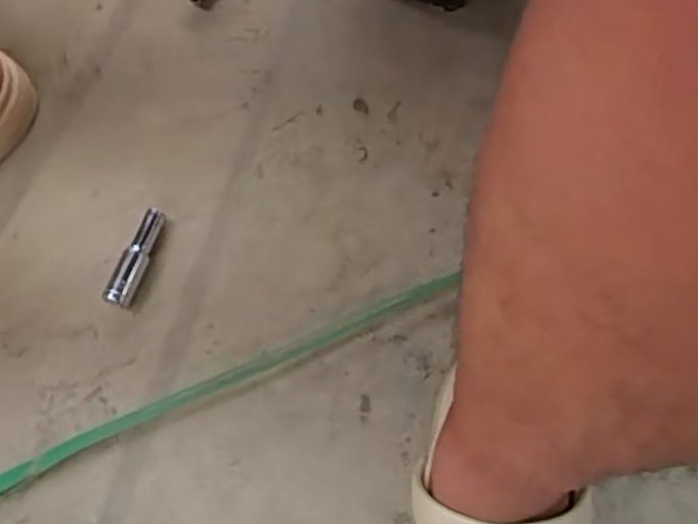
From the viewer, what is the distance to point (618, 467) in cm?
22.9

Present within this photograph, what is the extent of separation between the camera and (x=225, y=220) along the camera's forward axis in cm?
54.5

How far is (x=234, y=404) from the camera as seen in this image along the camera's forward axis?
50.3 centimetres

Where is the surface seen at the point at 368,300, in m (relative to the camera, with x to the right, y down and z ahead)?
(0.015, 0.029, 0.521)

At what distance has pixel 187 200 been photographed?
0.552 m

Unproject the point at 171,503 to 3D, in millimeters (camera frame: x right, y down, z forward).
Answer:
(-121, 164, 474)

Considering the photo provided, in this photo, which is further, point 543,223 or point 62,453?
point 62,453

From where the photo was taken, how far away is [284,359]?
51.1cm

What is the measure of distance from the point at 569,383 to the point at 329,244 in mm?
353

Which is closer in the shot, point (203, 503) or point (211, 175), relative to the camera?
point (203, 503)

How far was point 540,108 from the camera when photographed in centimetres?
14.0

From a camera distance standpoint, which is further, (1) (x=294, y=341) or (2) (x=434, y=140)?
(2) (x=434, y=140)

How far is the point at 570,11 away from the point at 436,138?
44.4cm

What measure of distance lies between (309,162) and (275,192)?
3.8cm

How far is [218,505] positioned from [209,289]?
15.6 cm

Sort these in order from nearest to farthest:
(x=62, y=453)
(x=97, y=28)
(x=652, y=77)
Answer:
(x=652, y=77) → (x=62, y=453) → (x=97, y=28)

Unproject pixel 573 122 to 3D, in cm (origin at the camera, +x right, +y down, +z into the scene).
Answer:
(4.1, -2.6, 12.8)

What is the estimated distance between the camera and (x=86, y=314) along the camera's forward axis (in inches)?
20.66

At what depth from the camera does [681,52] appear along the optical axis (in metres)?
0.088

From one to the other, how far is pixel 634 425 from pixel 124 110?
50.2 cm

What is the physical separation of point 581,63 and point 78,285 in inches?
18.97

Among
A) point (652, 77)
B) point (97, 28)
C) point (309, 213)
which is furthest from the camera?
point (97, 28)

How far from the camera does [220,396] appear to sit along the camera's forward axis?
50.5cm
